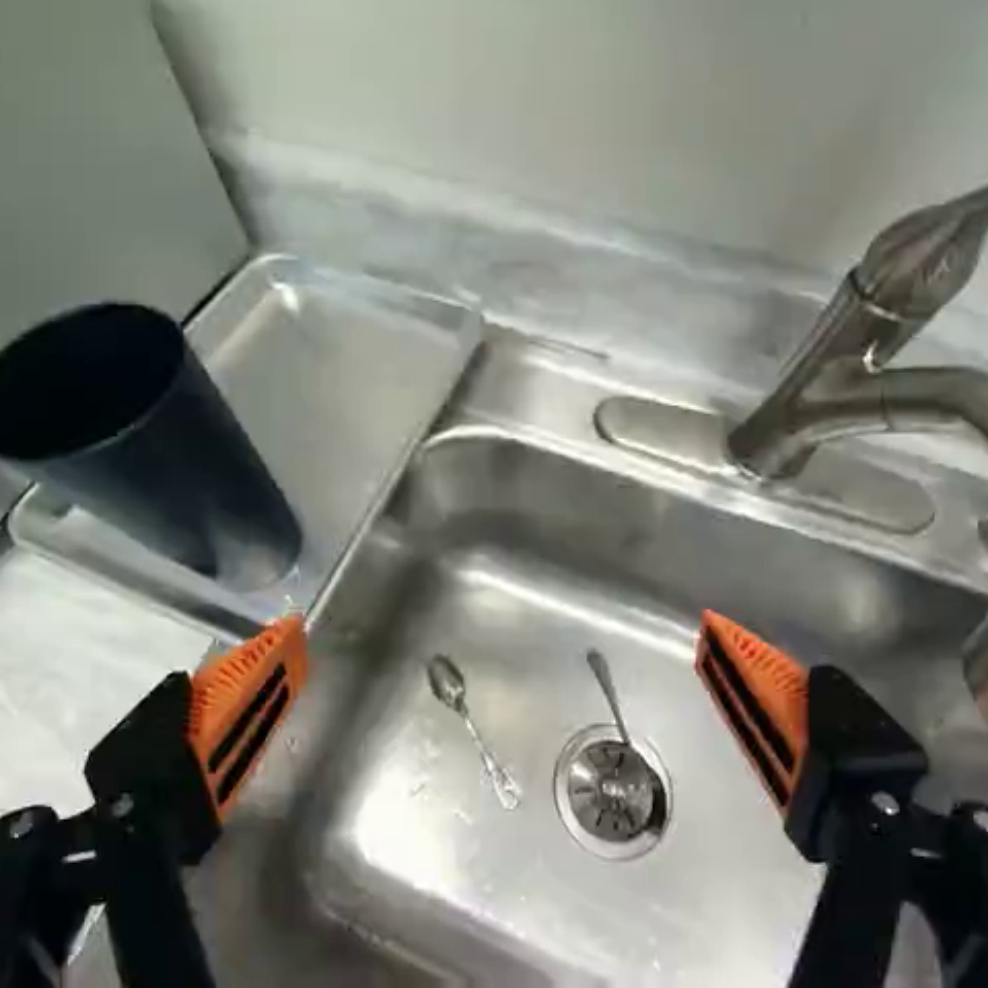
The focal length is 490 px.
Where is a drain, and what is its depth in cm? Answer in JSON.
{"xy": [610, 783], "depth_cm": 47.4}
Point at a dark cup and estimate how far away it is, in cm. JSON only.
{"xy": [97, 402], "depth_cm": 24.2}
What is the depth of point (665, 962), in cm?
41.0
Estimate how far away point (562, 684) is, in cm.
51.1
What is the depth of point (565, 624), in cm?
53.3
